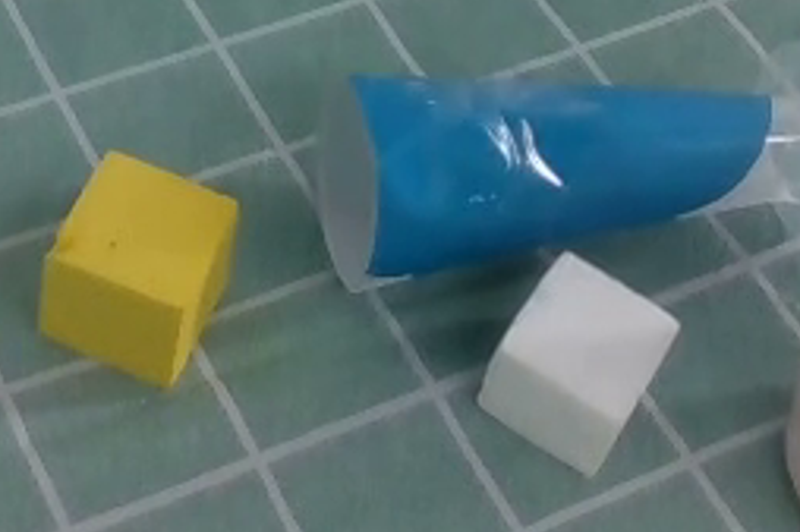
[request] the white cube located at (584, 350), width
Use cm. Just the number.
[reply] 3.3
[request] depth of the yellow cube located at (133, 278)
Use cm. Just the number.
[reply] 44.0
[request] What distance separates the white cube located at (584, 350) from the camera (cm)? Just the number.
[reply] 44.8
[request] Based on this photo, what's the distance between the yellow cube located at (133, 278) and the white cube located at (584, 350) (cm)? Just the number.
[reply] 10.7
